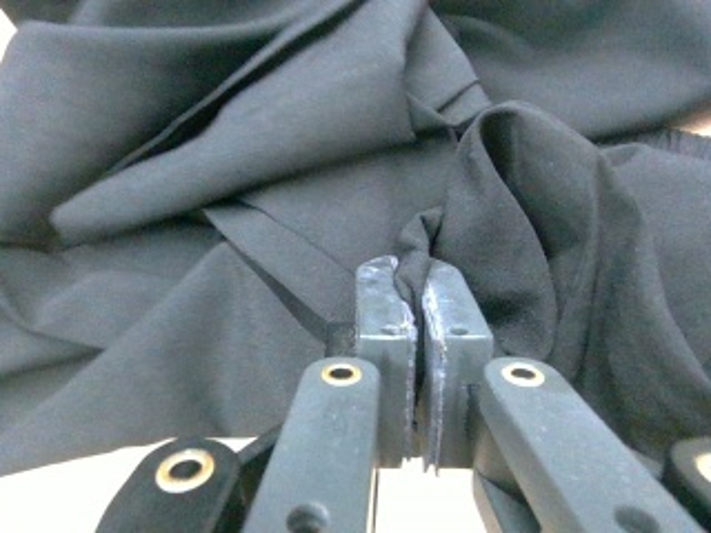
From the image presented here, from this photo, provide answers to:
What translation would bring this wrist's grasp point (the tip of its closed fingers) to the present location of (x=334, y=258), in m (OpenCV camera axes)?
(-0.017, -0.009, 0.045)

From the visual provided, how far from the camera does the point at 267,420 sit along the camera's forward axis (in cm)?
16.1

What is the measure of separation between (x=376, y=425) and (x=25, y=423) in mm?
158

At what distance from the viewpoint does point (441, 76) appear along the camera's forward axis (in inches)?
6.41

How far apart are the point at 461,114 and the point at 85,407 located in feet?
0.519

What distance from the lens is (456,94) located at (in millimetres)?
162

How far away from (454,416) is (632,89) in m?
0.173

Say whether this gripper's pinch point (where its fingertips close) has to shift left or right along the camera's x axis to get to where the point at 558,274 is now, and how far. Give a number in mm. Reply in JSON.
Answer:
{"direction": "right", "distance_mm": 42}

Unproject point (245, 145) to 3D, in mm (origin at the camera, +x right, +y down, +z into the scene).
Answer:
(-35, -38, 153)

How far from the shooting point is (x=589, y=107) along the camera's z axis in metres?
0.188

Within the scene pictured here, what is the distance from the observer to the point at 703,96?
184mm

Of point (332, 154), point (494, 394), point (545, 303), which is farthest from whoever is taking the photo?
point (332, 154)

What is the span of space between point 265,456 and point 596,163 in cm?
9.9

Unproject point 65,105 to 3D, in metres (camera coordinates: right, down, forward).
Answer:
(-0.099, -0.055, 0.165)

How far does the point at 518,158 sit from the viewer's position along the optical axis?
12.5 cm

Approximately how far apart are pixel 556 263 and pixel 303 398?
0.287ft

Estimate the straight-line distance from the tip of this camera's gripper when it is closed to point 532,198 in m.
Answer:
0.046

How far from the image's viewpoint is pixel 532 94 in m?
0.193

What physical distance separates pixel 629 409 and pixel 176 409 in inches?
5.40

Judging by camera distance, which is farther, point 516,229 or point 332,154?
point 332,154

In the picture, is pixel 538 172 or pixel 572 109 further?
pixel 572 109

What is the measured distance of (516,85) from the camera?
0.196m

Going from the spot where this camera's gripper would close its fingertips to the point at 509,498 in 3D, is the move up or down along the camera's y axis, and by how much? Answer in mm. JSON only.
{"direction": "down", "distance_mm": 25}

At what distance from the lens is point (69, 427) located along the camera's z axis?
16.2 cm

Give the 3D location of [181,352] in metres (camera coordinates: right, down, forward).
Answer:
(-0.058, 0.029, 0.163)

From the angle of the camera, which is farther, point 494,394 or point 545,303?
point 545,303

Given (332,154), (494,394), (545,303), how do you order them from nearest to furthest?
1. (494,394)
2. (545,303)
3. (332,154)
